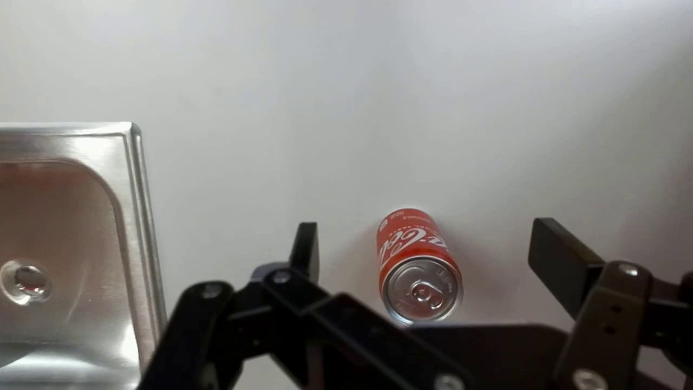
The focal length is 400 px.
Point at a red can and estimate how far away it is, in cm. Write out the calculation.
Position in the image: (410, 239)
Endpoints: (379, 267), (456, 263)
Apparent size = √((456 - 379)² + (267 - 263)²) = 77 px
Actual size ≈ 5.2 cm
Depth = focal length × actual size / apparent size = 400 × 5.2 / 77 = 27.0 cm
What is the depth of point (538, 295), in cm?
37.9
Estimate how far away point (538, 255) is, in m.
0.156
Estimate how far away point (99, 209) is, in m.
0.368
